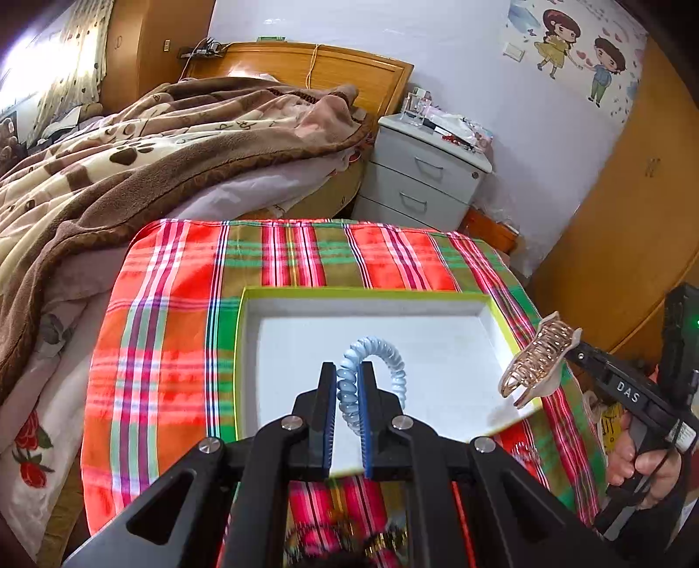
How far does the camera sit from the plaid cloth at x=166, y=349? (Unit: m) Reply in plain English.
Answer:
The plaid cloth at x=166, y=349 has a depth from the camera of 0.189 m.
What is the true 3D distance from the spot at pixel x=538, y=121 to the plaid cloth at x=166, y=349? (Unit: m) Reply in plain English.
Answer:
As the crow flies, the spot at pixel x=538, y=121 to the plaid cloth at x=166, y=349 is 1.524 m.
Can you tell how far the white tray at x=437, y=349 is from the camera? (Unit: m) Reply in plain English.
Answer:
From the lens, the white tray at x=437, y=349 is about 0.263 m away.
The spot at pixel x=349, y=321 and the clip at x=539, y=358: which of them is farther from the lens? Reply in plain English.
Answer:
In this photo, of the spot at pixel x=349, y=321 and the clip at x=539, y=358, the more distant one is the spot at pixel x=349, y=321.
Estimate how far from the lens the spot at pixel x=468, y=245 is. (Unit: m) Reply in plain English.
Answer:
The depth of the spot at pixel x=468, y=245 is 0.428 m.
How distant is the spot at pixel x=475, y=306 from the clip at x=539, y=358? (Unit: m) Reply in plain English.
Answer:
The direct distance between the clip at x=539, y=358 and the spot at pixel x=475, y=306 works out to 0.139 m.
Along the optical axis, what's the offset from the spot at pixel x=475, y=306 to the spot at pixel x=304, y=176? (Unit: m) Reply in plain English.
Answer:
The camera's distance to the spot at pixel x=304, y=176 is greater than its distance to the spot at pixel x=475, y=306 by 0.270 m.
